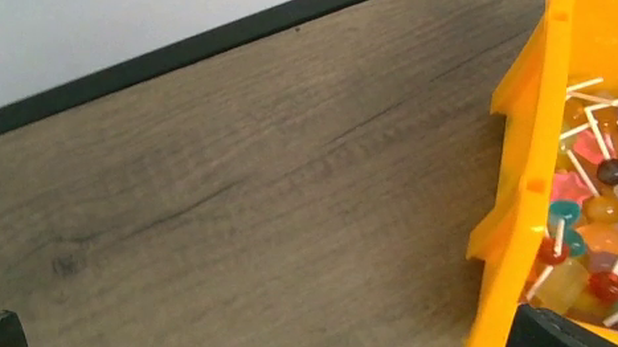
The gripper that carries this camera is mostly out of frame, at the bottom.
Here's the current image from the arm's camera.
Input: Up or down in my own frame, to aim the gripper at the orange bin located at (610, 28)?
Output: up
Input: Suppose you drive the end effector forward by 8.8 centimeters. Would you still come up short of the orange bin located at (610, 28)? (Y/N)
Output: Y
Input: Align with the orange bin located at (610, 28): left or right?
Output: right
